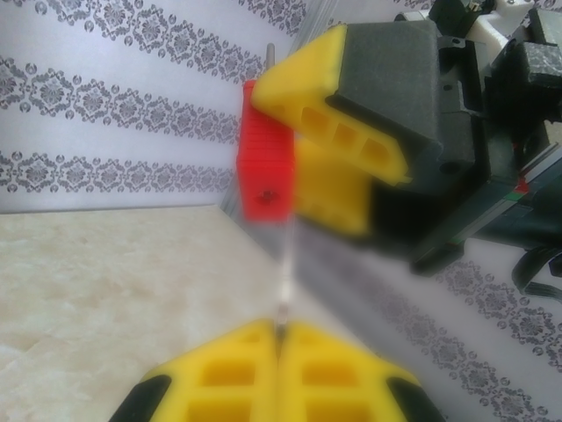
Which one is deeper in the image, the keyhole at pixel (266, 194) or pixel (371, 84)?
The keyhole at pixel (266, 194).
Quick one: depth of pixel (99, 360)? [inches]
About 16.0 inches.
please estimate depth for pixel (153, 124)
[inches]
About 25.4 inches.
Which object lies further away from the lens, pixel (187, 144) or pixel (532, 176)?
Pixel (187, 144).
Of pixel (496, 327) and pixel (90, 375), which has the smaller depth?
Pixel (90, 375).
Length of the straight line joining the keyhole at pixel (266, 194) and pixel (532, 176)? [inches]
About 3.5 inches.
